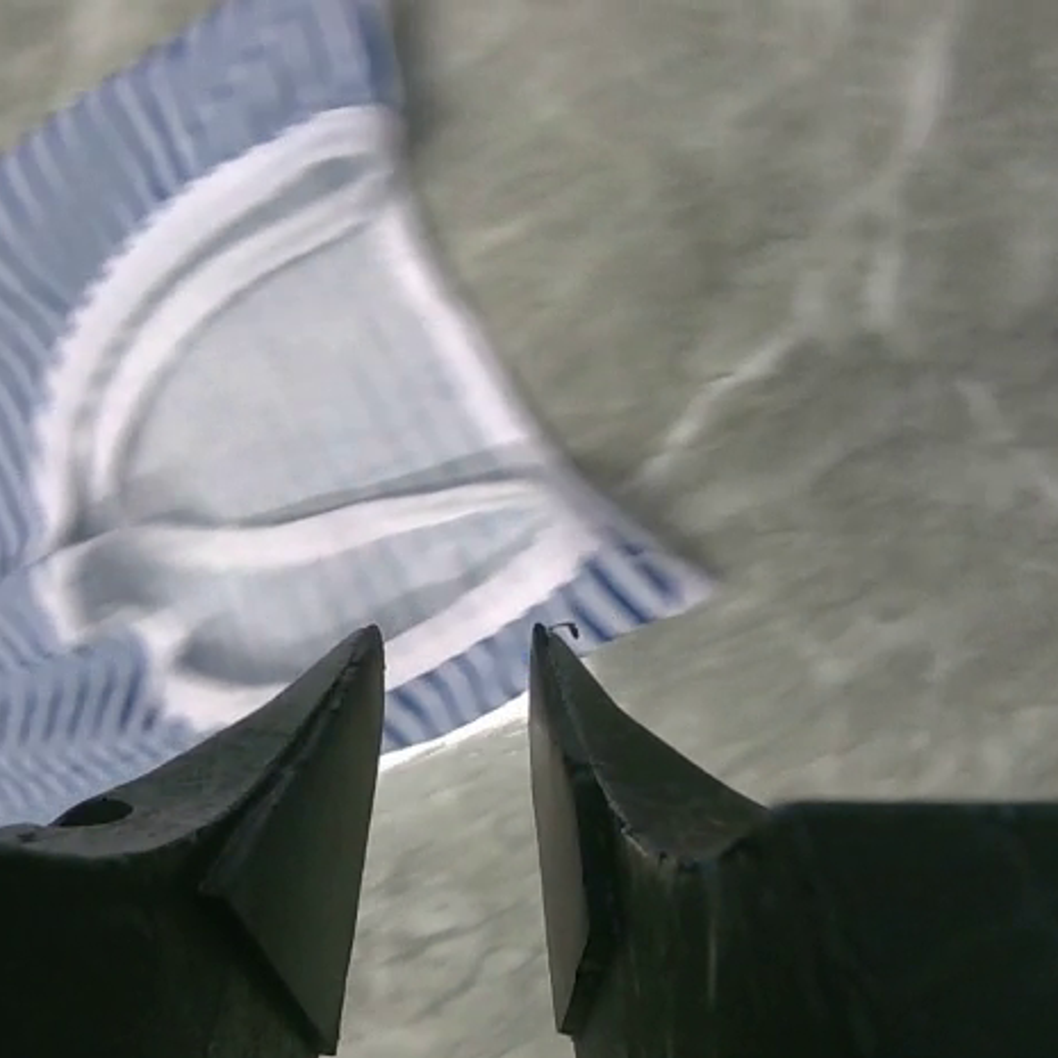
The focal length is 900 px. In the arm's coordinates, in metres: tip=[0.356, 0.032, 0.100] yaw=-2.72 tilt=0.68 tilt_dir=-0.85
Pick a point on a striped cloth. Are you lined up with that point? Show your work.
Striped cloth: pixel (155, 419)
Going straight down, the gripper lands at: (548, 537)
Gap right in the picture ~ -0.110 m
Gap up in the picture ~ 0.029 m
Picture right, in the arm's axes = (cos(yaw), sin(yaw)) = (cos(-2.72), sin(-2.72)) = (-0.912, -0.409)
Picture up, in the arm's axes = (-sin(yaw), cos(yaw)) = (0.409, -0.912)
Move = gap right * picture right + gap up * picture up = -0.110 * (-0.912, -0.409) + 0.029 * (0.409, -0.912) = (0.112, 0.019) m
New position = tip + move = (0.356, 0.032) + (0.112, 0.019) = (0.468, 0.051) m
Distance to move = sqrt(0.112**2 + 0.019**2) = 0.114 m
Lined up (within 0.02 m)? 0.114 >= 0.02, so no
